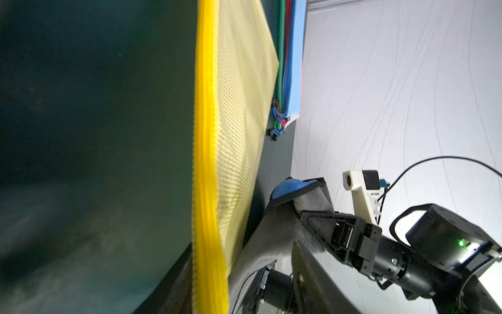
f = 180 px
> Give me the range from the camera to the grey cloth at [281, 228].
About 11.1 inches.
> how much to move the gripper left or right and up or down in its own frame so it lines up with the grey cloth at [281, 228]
It's 2.0 inches to the right and 5.5 inches down.
